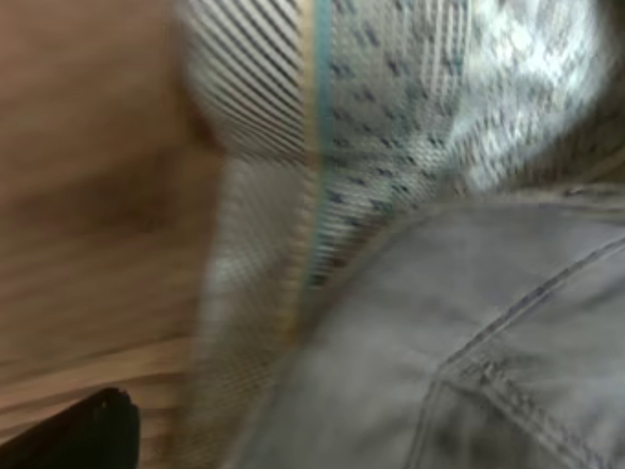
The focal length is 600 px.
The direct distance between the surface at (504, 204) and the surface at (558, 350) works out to four centimetres.
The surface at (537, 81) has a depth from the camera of thirteen centimetres.
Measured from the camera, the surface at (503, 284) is thirteen centimetres away.
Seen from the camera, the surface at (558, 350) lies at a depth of fourteen centimetres.
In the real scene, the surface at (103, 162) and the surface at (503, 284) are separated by nine centimetres, point to point.
